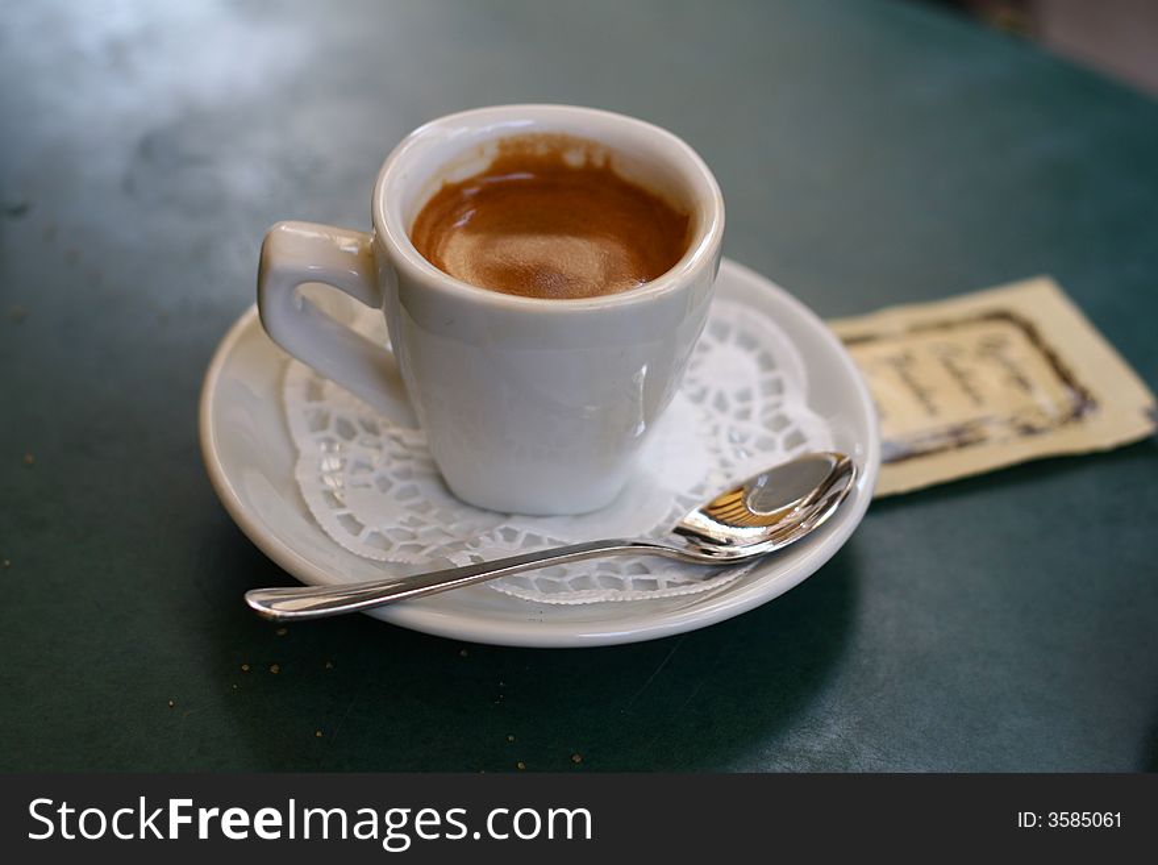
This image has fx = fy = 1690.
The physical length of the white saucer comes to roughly 0.109m.
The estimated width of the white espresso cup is 0.068m.
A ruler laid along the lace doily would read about 0.096m.
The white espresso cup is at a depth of 0.267m.
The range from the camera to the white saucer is 0.268m.
